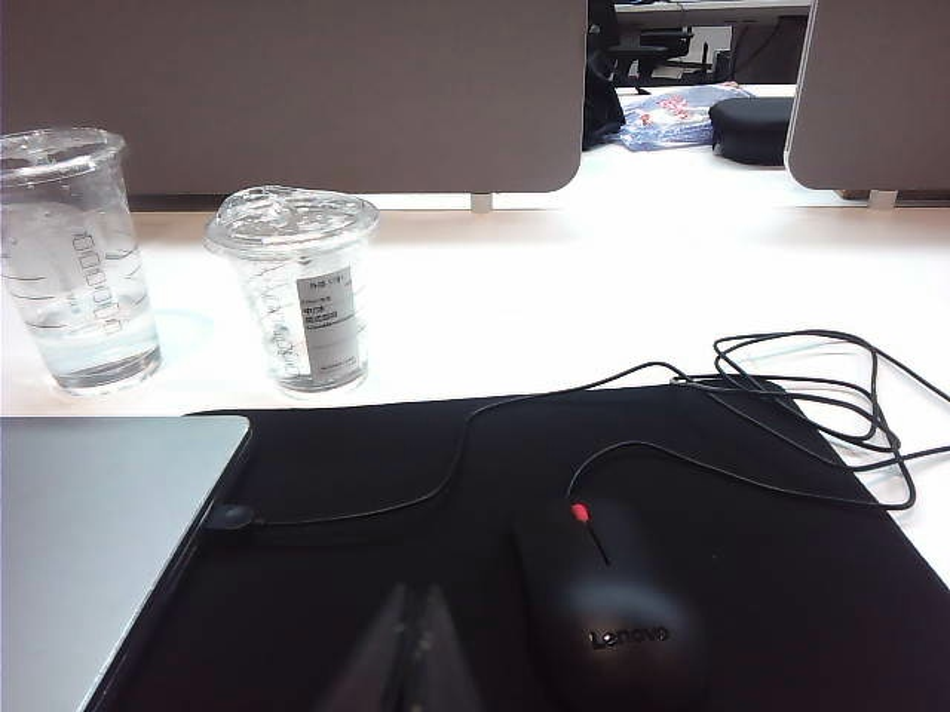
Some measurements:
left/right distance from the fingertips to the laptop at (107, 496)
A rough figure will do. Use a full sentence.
The lateral offset of the laptop at (107, 496) from the gripper fingertips is 6 inches to the left.
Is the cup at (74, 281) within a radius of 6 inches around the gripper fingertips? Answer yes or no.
no
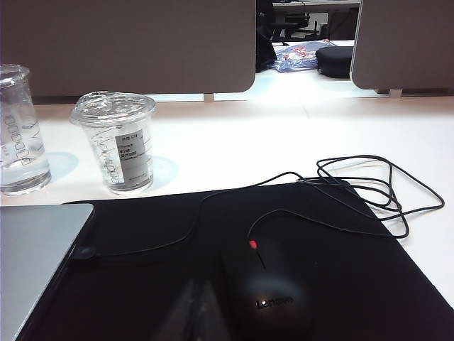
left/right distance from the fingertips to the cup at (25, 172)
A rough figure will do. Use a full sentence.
The lateral offset of the cup at (25, 172) from the gripper fingertips is 10 inches to the left.
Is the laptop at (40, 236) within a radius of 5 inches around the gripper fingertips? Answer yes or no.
no
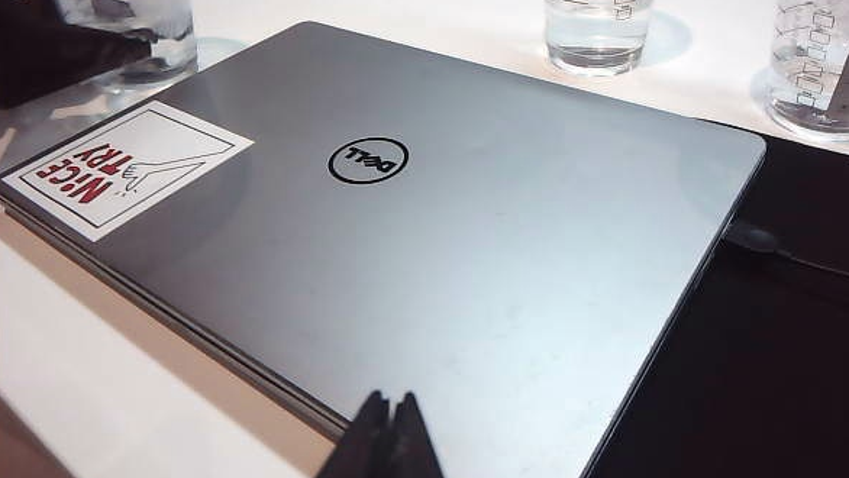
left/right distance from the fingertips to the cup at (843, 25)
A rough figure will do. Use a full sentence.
The lateral offset of the cup at (843, 25) from the gripper fingertips is 7 inches to the right.
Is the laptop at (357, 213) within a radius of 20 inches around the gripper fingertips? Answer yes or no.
yes
